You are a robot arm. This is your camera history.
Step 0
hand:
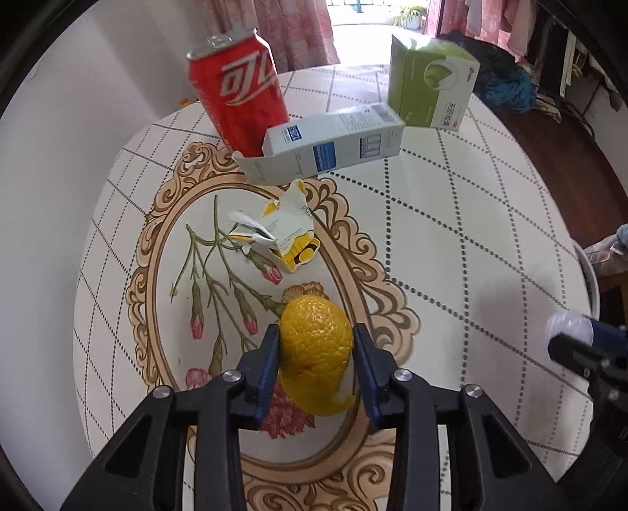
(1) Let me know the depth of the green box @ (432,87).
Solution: 15.3 centimeters.
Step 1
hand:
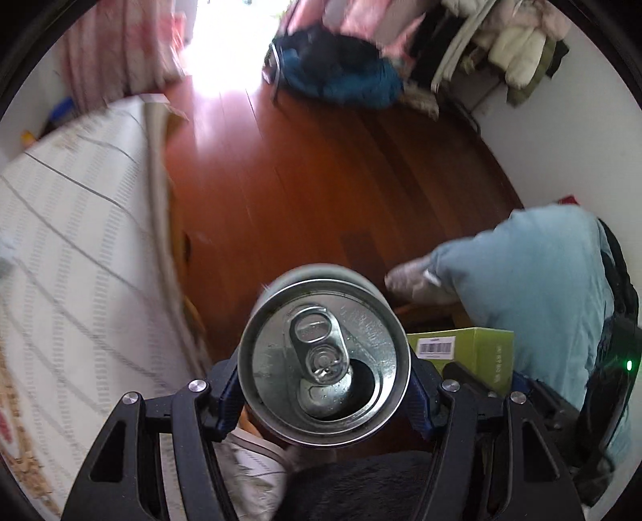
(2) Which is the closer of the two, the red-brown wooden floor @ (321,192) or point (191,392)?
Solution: Point (191,392).
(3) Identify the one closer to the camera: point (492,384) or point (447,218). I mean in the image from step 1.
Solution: Point (492,384).
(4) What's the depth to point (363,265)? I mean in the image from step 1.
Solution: 73.7 centimeters.
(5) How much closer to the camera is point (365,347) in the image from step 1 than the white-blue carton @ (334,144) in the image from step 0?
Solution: 8.0 centimeters.
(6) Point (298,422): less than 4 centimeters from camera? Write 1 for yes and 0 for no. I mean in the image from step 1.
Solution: 0
